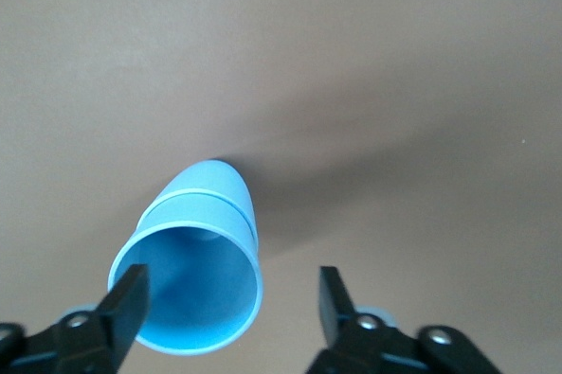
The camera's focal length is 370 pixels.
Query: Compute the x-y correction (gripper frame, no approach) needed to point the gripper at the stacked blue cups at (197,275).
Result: left by 3.1 centimetres, then down by 3.4 centimetres
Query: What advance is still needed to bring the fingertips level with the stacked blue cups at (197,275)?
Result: 7.8 centimetres
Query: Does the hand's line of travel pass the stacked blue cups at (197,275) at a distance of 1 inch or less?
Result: nope
